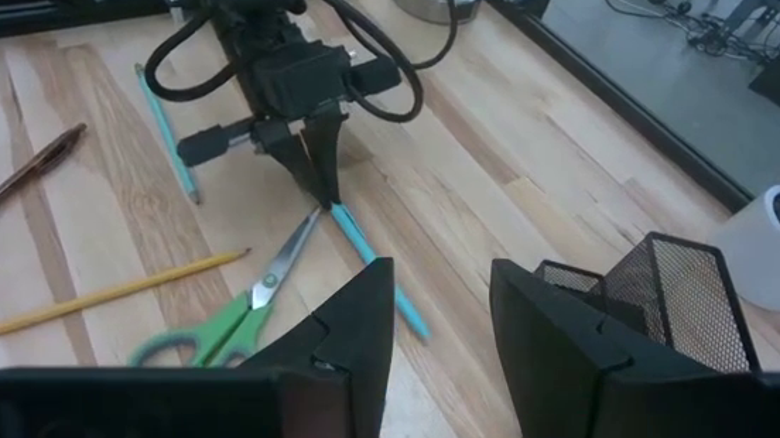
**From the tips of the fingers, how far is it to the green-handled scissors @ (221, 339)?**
25 cm

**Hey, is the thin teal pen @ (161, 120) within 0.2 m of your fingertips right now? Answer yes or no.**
no

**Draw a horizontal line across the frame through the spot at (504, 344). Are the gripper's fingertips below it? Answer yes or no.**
no

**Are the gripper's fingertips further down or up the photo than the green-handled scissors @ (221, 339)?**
up

